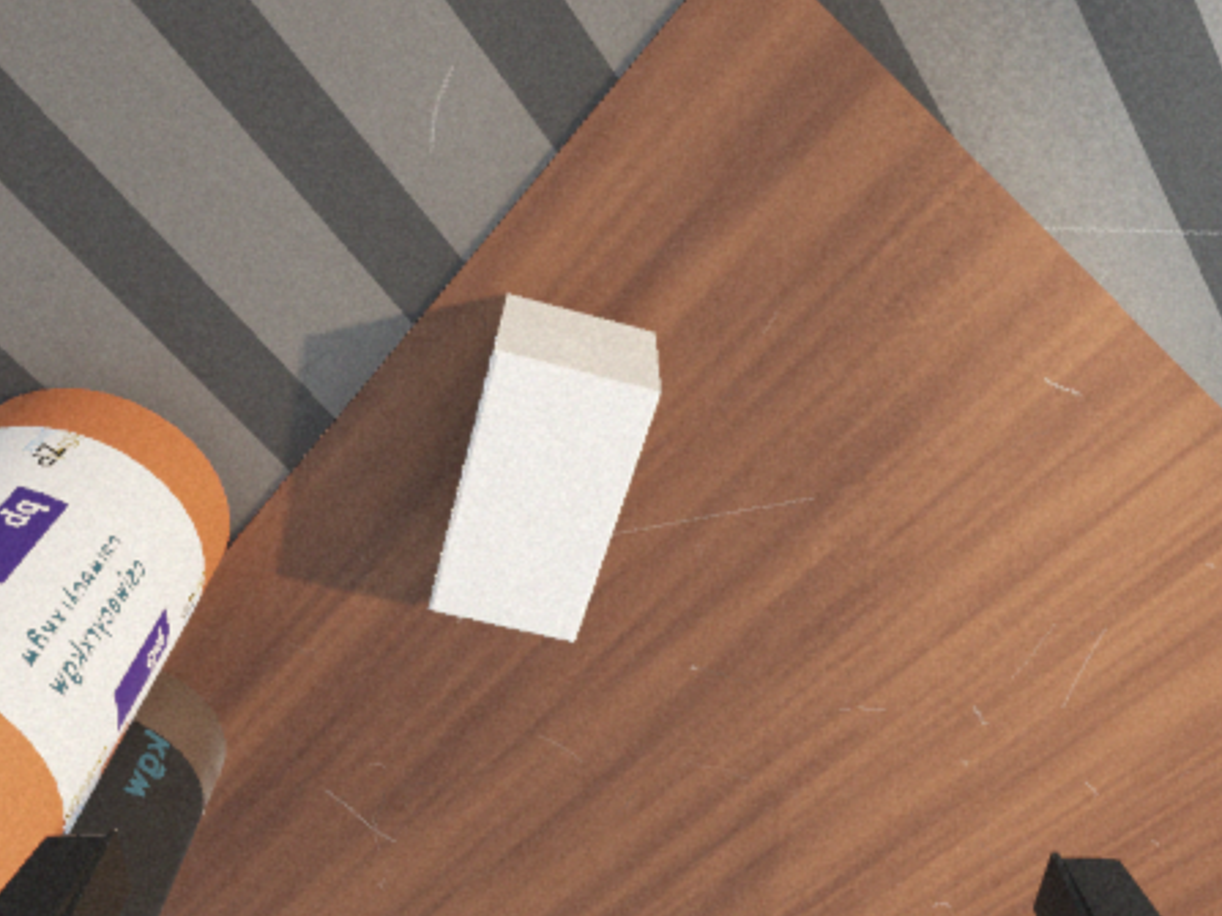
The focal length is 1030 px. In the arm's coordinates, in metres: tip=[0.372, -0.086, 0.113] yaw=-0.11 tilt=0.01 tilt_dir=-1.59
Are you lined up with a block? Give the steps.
Block: at (545, 468)
Going straight down, the gripper lands at: (594, 488)
Gap right in the image: about -0.008 m
Gap up in the image: about 0.003 m
Image right, in the arm's axes = (cos(yaw), sin(yaw)) = (cos(-0.11), sin(-0.11)) = (0.994, -0.110)
Image up, in the arm's axes = (-sin(yaw), cos(yaw)) = (0.110, 0.994)
Move = gap right * image right + gap up * image up = -0.008 * (0.994, -0.110) + 0.003 * (0.110, 0.994) = (-0.008, 0.004) m
Target = tip + move = (0.372, -0.086) + (-0.008, 0.004) = (0.364, -0.082) m
Distance to move = sqrt((-0.008)^2 + 0.004^2) = 0.009 m
Lined up (within 0.02 m)? 0.009 < 0.02, so yes
